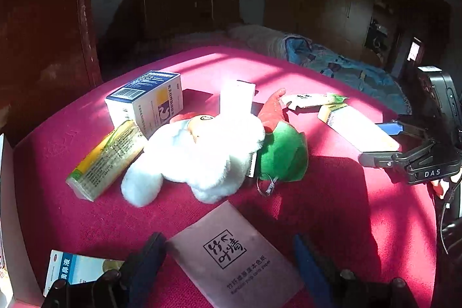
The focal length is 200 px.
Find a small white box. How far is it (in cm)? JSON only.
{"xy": [236, 97], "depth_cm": 18.6}
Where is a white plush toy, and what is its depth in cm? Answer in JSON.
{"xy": [199, 155], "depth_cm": 11.8}
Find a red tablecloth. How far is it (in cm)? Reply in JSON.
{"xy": [345, 213], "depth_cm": 15.8}
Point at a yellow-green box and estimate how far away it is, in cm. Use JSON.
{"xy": [108, 158], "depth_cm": 13.5}
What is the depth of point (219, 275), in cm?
8.8
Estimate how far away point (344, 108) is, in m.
0.238
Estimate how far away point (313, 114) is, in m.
0.263
